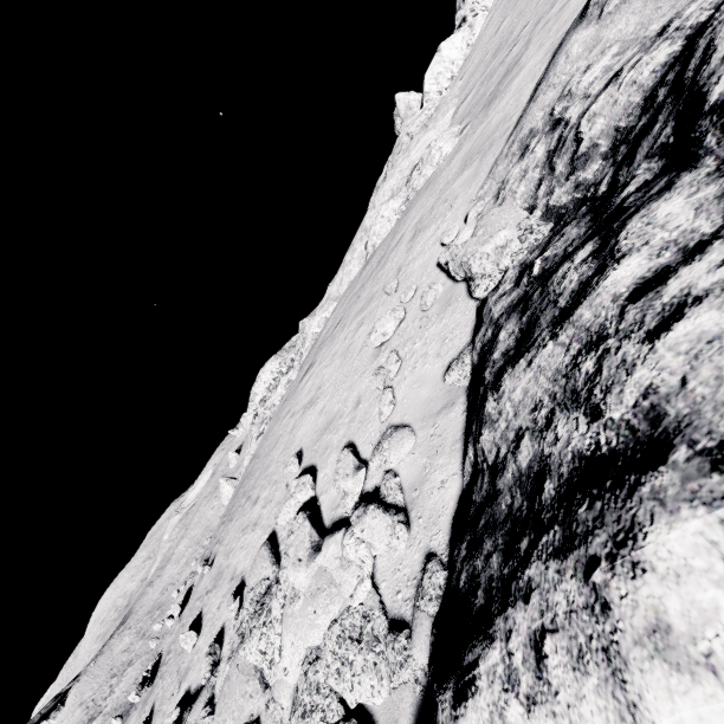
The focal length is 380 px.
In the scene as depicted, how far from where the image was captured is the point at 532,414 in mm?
3427

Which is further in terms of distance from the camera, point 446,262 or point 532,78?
point 532,78

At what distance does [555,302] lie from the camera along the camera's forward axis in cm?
386

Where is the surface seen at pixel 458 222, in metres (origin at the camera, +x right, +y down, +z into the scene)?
(2.36, -3.39, 9.20)

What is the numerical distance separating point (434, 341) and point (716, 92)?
490cm

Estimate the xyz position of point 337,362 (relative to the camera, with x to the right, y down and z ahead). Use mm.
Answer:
(-723, 14, 11394)

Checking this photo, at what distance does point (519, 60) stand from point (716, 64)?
1084cm

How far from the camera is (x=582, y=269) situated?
12.1 feet

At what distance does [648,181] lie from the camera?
12.1ft

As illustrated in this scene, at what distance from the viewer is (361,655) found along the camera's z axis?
468cm

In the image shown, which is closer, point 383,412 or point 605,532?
point 605,532

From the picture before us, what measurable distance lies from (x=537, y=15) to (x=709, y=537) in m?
17.3

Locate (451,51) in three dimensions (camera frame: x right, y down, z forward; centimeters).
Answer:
(508, -1762, 2133)

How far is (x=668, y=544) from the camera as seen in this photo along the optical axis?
1.83 m

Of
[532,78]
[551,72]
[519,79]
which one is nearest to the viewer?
[551,72]

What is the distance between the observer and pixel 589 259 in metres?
3.69

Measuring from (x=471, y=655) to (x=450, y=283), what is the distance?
649 cm

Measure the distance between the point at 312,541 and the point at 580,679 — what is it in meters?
5.22

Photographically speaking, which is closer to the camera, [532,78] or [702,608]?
[702,608]

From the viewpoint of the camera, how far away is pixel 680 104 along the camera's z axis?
3611mm

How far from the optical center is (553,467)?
2908 mm

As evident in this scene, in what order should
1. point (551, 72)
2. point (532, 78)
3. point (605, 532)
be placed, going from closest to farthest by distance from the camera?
1. point (605, 532)
2. point (551, 72)
3. point (532, 78)

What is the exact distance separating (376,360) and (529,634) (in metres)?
6.71
